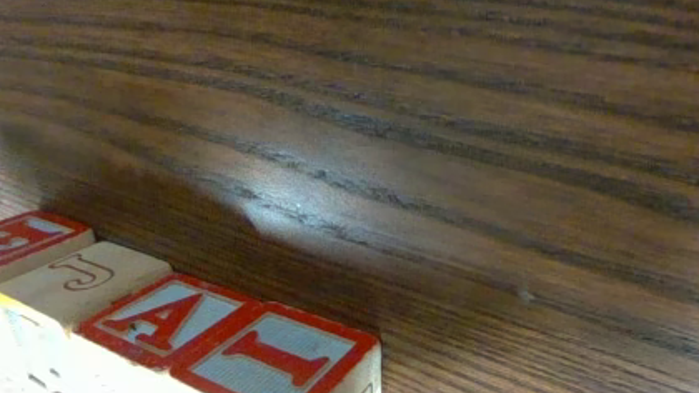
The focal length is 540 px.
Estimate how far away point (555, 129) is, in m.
0.075
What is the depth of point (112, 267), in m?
0.133
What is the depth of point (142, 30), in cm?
11.0
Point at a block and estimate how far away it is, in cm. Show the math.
Pixel: (52, 297)
Edges: (23, 363), (107, 243)
Apparent size = √((107 − 23)² + (363 − 243)²) = 146 px
Real size ≈ 3.5 cm
Distance from the camera = focal length × real size ÷ apparent size = 540 × 3.5 ÷ 146 = 12.9 cm
